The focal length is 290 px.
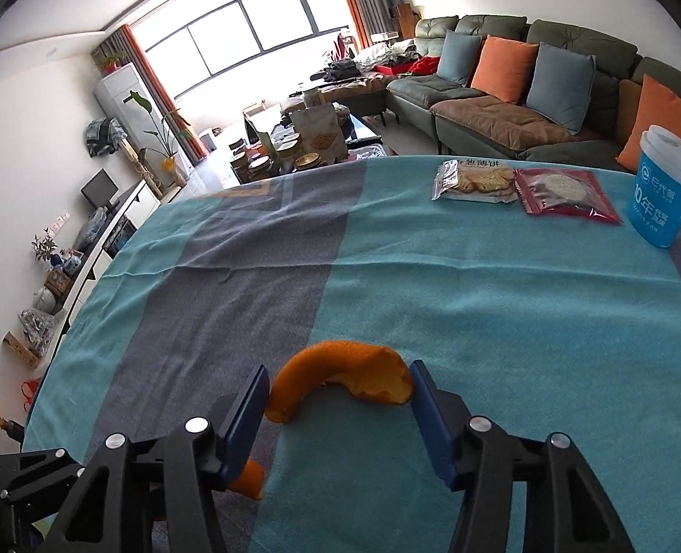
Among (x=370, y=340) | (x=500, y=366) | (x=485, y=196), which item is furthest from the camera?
(x=485, y=196)

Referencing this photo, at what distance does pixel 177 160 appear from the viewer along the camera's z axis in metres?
2.797

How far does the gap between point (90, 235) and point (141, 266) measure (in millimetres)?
2277

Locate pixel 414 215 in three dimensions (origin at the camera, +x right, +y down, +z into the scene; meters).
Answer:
(0.051, -0.042, 0.191)

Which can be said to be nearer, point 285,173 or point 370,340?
point 370,340

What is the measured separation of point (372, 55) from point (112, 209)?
2.839 meters

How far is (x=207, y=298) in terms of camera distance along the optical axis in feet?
0.650

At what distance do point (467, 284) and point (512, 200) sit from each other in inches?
3.31

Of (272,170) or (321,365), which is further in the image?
(272,170)

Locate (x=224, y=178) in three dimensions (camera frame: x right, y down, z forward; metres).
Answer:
(-1.103, -0.959, 2.523)

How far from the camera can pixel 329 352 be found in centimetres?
11.7

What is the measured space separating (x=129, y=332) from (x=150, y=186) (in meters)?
3.140

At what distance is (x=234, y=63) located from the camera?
3.655 meters

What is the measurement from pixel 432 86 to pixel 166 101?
119.29 inches

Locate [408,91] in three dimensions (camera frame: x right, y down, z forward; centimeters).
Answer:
(42.6, -116.6, 151.9)

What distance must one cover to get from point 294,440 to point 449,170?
214 mm

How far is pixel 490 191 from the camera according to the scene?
182mm

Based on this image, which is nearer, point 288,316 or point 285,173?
point 288,316

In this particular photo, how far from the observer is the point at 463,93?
1314 millimetres

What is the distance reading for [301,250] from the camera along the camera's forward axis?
201 mm

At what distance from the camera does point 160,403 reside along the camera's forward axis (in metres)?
0.148

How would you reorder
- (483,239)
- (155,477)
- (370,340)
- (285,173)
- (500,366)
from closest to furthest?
1. (155,477)
2. (500,366)
3. (370,340)
4. (483,239)
5. (285,173)

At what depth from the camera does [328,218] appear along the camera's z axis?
214mm
